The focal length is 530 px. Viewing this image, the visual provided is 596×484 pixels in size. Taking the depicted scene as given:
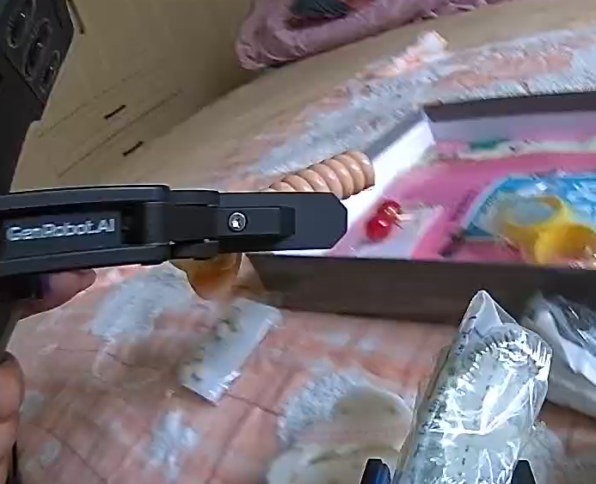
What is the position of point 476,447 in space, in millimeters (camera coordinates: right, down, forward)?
(37, 43, 101)

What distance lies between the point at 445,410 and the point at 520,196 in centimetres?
20.1

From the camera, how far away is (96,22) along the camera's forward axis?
222.9 centimetres

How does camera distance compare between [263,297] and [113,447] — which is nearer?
[113,447]

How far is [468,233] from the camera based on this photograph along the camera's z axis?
0.953 feet

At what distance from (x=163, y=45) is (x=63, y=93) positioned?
58.8cm

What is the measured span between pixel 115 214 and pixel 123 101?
2.493 meters

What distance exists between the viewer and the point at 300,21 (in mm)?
1630

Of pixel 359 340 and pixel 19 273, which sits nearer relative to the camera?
pixel 19 273

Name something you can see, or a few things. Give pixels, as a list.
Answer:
- clear plastic jewelry packet (470, 419)

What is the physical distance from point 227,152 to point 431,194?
0.512m

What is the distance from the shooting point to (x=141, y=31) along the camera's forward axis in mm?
2404

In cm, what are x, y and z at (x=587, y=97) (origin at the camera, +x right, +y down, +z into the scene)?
(20.2, -11.6, 33.8)

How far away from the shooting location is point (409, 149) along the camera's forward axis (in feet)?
1.386

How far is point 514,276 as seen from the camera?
191 millimetres

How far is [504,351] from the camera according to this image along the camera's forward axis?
0.375 ft

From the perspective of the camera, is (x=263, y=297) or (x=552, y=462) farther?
(x=263, y=297)

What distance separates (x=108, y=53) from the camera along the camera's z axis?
90.19 inches
